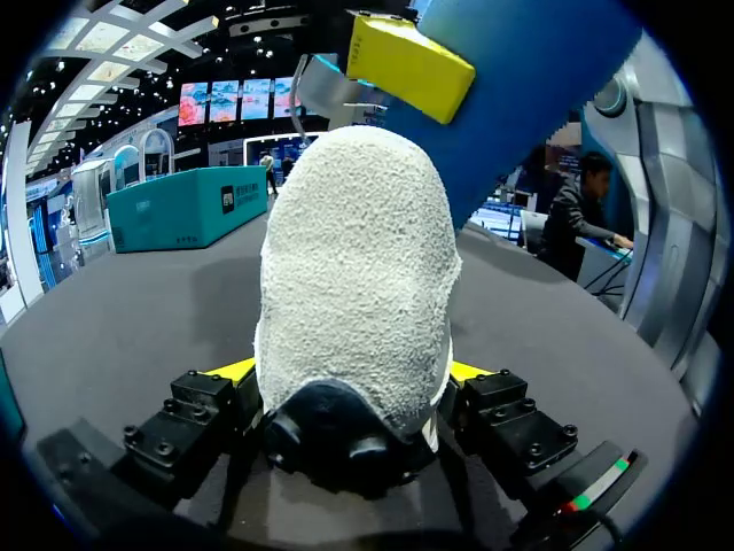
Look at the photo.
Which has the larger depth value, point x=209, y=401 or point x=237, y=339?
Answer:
point x=237, y=339
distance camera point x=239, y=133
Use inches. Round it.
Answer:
172 in
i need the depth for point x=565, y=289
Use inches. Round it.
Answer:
10 in
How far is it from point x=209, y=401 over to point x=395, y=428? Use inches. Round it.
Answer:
2 in
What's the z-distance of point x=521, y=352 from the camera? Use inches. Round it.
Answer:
6 in
